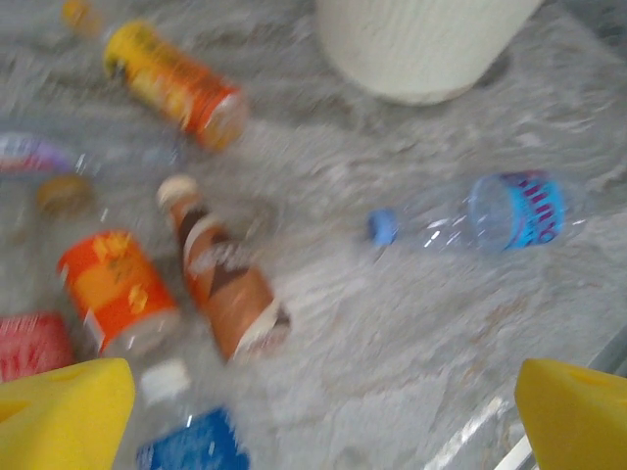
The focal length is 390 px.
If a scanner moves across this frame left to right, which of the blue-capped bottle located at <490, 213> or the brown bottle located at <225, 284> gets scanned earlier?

the brown bottle

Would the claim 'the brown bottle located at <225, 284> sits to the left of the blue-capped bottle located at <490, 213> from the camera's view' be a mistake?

no

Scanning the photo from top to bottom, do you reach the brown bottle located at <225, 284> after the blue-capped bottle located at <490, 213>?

yes

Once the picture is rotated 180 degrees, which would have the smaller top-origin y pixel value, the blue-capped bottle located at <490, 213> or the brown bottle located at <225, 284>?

the brown bottle

